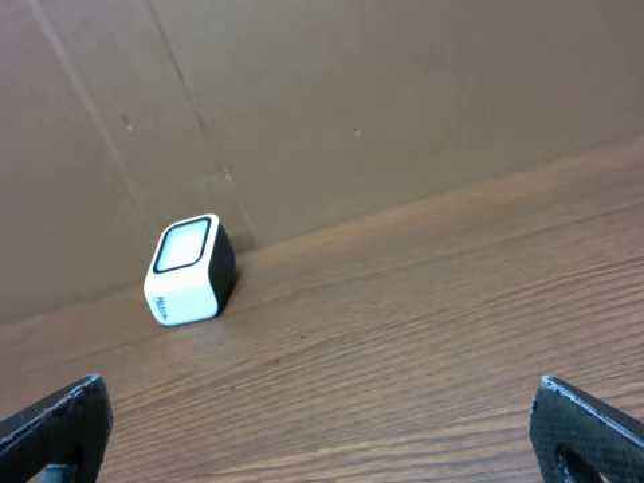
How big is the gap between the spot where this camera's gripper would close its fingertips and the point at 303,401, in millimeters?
275

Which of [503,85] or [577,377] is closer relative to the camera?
[577,377]

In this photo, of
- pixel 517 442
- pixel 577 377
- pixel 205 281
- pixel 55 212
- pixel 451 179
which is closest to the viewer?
pixel 517 442

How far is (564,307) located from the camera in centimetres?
34.7

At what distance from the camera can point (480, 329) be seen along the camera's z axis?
0.36m

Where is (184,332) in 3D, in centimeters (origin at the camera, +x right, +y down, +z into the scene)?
(-16.3, 10.7, 51.4)

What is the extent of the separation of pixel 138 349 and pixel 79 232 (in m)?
0.26

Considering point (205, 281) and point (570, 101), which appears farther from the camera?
point (570, 101)

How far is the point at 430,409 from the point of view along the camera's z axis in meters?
0.30

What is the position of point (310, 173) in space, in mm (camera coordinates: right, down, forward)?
(-16, -96, 615)

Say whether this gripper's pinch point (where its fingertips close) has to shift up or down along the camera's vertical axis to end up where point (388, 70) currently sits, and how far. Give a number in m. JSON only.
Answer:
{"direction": "up", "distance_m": 0.252}

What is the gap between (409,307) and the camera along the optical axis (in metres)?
0.41

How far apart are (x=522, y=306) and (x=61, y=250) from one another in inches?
26.26

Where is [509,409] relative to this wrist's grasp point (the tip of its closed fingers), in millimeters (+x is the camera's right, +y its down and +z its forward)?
(124, 76, 190)

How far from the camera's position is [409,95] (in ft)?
1.85

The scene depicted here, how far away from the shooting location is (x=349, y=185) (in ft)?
2.03

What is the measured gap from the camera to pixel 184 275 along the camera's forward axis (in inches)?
19.94

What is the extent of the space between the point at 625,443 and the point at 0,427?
0.10 m

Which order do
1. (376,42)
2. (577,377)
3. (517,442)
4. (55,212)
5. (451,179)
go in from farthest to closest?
1. (55,212)
2. (451,179)
3. (376,42)
4. (577,377)
5. (517,442)

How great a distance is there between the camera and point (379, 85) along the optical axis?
0.56 m

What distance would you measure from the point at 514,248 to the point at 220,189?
39.9 cm

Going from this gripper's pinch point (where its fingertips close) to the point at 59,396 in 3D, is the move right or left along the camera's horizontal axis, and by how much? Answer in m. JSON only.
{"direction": "left", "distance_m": 0.047}

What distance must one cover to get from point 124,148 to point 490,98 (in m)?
0.50

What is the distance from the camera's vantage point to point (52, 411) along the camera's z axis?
0.08 meters

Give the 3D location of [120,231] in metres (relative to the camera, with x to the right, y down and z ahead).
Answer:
(-0.312, -0.016, 0.666)

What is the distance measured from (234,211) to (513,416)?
0.47 m
